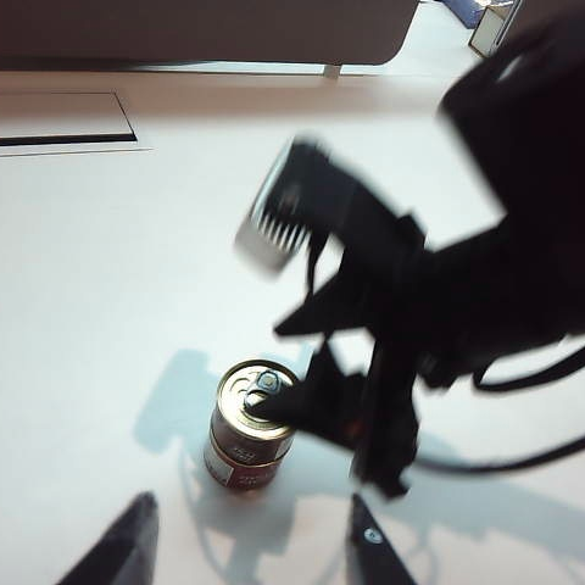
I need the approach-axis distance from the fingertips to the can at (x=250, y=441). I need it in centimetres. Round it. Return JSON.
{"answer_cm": 17}
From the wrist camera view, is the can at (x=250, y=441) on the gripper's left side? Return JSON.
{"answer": true}
